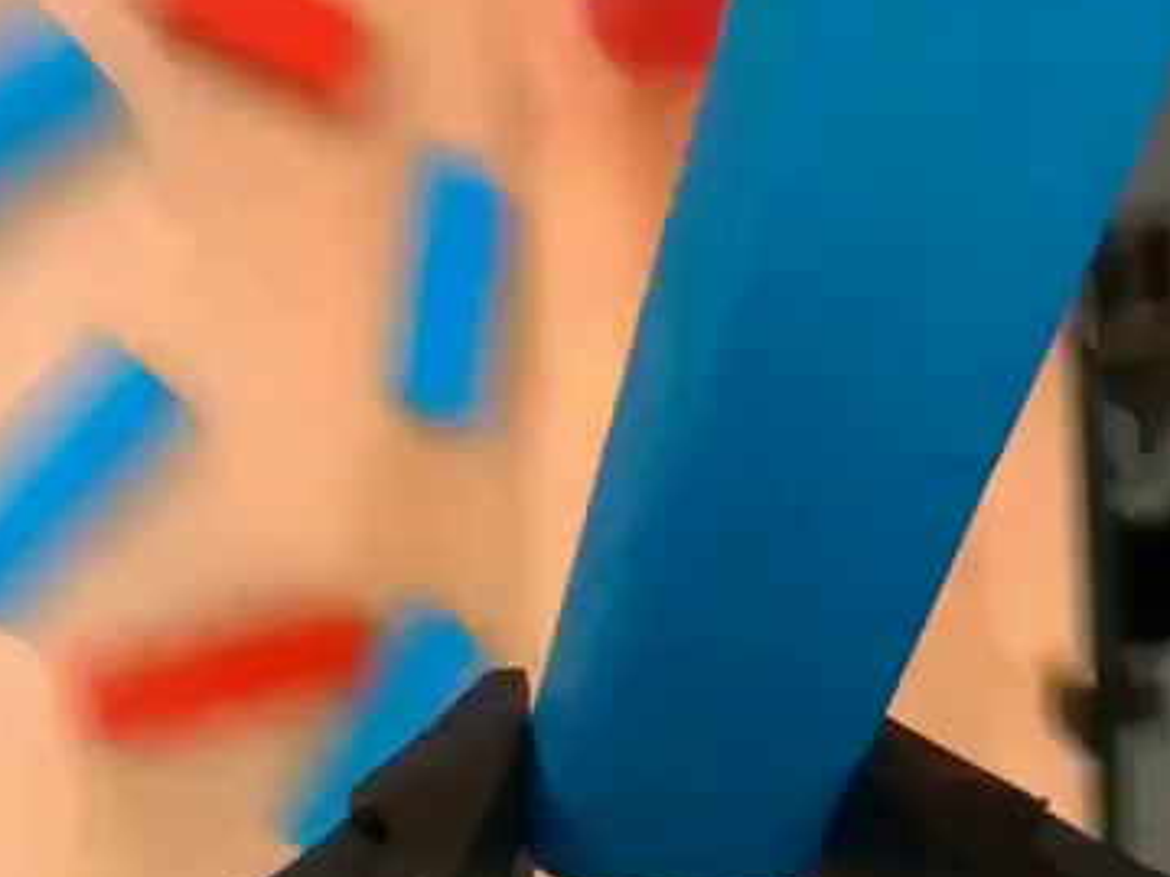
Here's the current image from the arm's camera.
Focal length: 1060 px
> If you set aside whichever of the blue block @ (x=927, y=115) and the red block @ (x=216, y=673) is farther from the camera, is the blue block @ (x=927, y=115) what remains?
Yes.
> If a scanner bar swept this photo starting at its right side, which would it pass over later, the red block @ (x=216, y=673) or the blue block @ (x=927, y=115)?
The red block.
> Suppose the photo is turned upside down. Does the blue block @ (x=927, y=115) end up nearer the bottom than the red block @ (x=216, y=673)?
Yes.
> If the blue block @ (x=927, y=115) were knocked straight sideways toward the closer of the photo's left and right edges, which edge would it head for, left or right?
Right.
> Turning the camera which way, right or left, would fail to move the red block @ (x=216, y=673) toward the centre of the frame?
Right.
